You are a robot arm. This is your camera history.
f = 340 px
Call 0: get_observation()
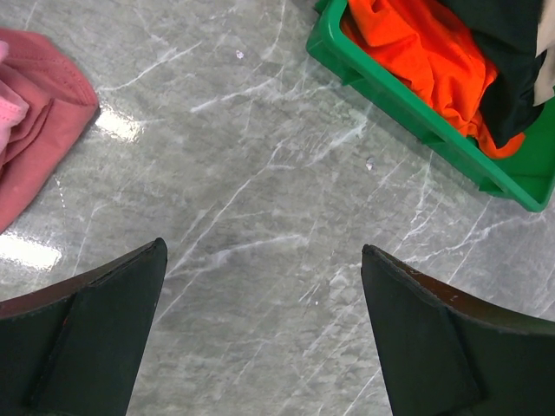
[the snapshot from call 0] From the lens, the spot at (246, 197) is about 31.4cm away.
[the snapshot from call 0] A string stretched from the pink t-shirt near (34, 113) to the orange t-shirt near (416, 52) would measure 30.1cm.
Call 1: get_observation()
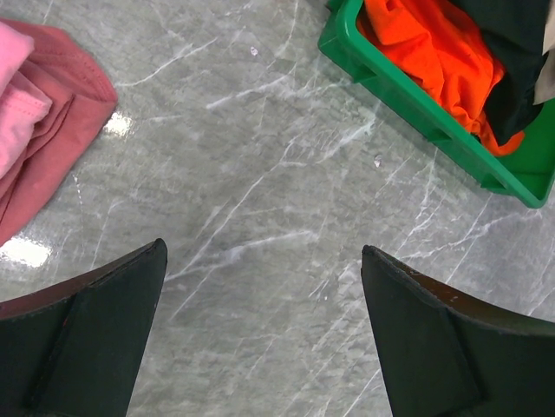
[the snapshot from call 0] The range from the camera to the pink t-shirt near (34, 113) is 21.0cm.
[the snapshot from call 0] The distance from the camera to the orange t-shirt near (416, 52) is 29.9cm.
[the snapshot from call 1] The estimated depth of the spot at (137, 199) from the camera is 26.9cm.
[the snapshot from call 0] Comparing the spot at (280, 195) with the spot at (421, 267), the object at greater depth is the spot at (421, 267).
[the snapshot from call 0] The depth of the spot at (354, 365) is 39.9cm.
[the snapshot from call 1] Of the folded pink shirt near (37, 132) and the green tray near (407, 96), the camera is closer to the folded pink shirt.
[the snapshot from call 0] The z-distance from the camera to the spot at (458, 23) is 29.3cm.
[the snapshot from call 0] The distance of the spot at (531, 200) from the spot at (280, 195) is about 31.2cm.
